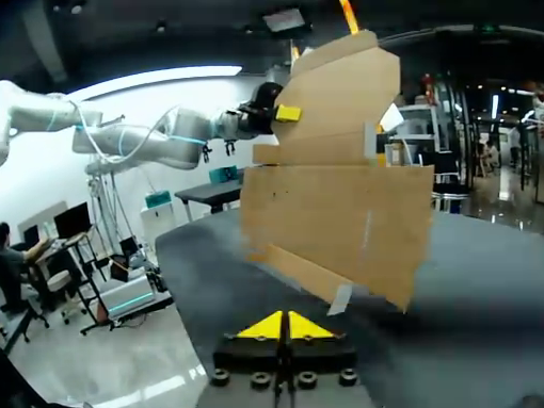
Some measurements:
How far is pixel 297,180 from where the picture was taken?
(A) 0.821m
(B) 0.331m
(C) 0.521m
(B)
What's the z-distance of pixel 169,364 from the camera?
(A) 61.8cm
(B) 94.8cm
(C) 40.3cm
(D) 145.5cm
(B)
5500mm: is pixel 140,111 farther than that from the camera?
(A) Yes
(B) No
(B)
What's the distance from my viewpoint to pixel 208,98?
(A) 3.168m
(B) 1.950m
(A)
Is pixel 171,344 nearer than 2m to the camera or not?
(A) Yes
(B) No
(A)
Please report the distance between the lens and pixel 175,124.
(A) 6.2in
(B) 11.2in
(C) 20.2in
(C)
